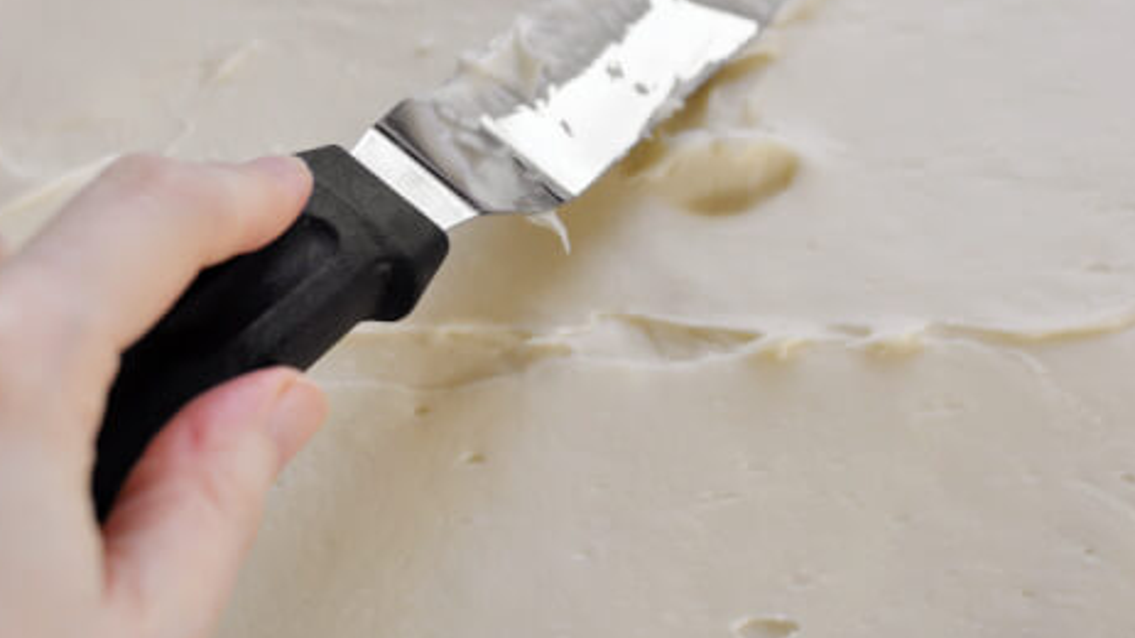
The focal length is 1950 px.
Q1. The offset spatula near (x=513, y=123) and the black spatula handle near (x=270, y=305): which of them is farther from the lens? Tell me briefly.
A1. The offset spatula lies farther out.

